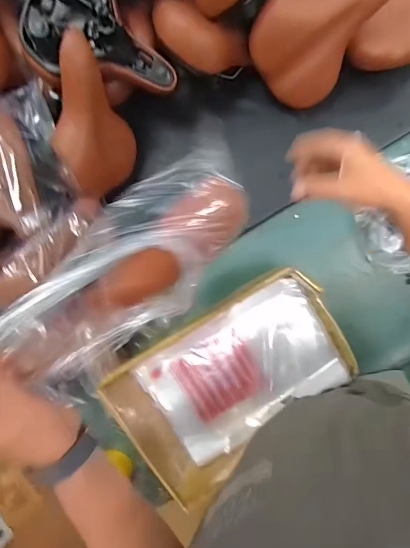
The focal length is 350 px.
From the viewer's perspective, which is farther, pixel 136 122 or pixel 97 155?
pixel 136 122

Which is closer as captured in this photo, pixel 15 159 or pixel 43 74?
pixel 15 159

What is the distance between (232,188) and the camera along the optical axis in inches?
17.93

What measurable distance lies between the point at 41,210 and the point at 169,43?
355mm

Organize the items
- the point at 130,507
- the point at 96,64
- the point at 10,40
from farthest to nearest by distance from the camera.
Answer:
the point at 10,40 > the point at 96,64 > the point at 130,507

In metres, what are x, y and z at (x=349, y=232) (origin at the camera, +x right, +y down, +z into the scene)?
(0.321, -0.082, 0.756)

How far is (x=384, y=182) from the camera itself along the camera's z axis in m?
0.425

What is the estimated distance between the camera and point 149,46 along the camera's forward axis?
70.2cm

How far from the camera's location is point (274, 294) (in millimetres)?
739

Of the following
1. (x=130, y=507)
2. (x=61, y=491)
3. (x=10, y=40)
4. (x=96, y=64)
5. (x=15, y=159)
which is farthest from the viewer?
(x=10, y=40)

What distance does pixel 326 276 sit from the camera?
0.802 metres

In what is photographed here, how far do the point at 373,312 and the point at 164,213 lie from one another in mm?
577

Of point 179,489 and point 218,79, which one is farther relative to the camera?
point 218,79

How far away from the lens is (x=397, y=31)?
2.185ft

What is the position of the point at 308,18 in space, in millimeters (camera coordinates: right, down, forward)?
(184, -424, 655)

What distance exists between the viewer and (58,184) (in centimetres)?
64.3

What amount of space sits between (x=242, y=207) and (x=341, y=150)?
0.141 metres

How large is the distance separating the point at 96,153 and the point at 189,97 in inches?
9.48

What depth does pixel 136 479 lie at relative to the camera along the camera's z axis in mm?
798

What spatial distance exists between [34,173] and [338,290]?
25.10 inches

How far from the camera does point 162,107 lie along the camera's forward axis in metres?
0.772

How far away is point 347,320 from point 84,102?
2.220 ft

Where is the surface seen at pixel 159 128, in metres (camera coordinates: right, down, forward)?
(-0.084, -0.282, 0.779)
